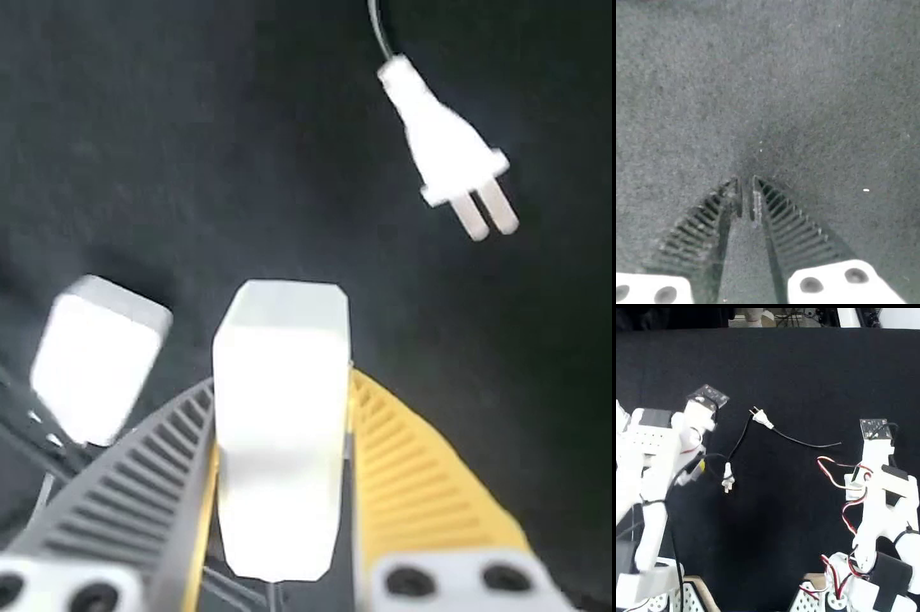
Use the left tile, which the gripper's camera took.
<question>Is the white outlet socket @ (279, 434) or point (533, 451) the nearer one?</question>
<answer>white outlet socket @ (279, 434)</answer>
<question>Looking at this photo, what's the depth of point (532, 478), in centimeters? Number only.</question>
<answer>21.7</answer>
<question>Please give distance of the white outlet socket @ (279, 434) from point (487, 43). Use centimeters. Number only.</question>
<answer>11.9</answer>
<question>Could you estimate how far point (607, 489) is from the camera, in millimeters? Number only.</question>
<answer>219</answer>
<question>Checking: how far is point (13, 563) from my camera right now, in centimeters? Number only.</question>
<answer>7.3</answer>
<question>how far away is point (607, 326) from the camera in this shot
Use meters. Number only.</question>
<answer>0.192</answer>
